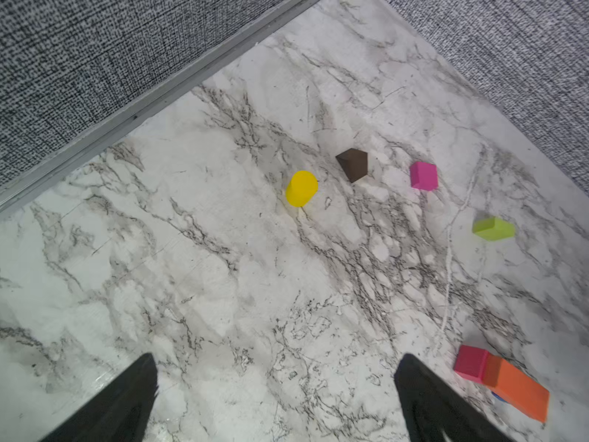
### To stop the magenta cube at (424, 171) from being pushed sideways into the orange block at (519, 390), which side of the magenta cube at (424, 171) should a stopper go on, right or left, as the camera sees it?
Right.

### If a curtain were drawn across the photo starting from the right edge, would the orange block at (519, 390) be hidden before the centre is?
Yes.

### Would pushing the magenta cube at (424, 171) to the right, as seen from the camera, move it toward the yellow cylinder at (301, 189)?
No.

